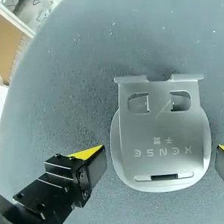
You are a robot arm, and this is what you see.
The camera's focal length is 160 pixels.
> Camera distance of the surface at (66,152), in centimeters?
14.6
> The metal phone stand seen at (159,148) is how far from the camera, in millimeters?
102
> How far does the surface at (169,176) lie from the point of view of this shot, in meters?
0.101
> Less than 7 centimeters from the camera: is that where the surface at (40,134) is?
no
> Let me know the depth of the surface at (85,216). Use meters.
0.141
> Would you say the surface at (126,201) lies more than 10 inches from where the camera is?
no
